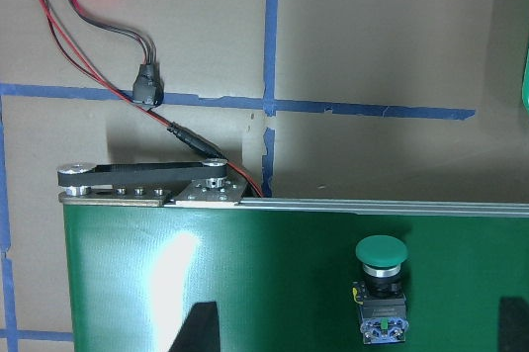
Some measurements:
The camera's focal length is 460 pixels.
With the gripper opened to 5 cm, will the green button at (377,251) fit between the fingers?
Answer:
Yes
how big is the green button at (377,251) lengthwise
I need it in cm.
Answer:
close to 3.8 cm
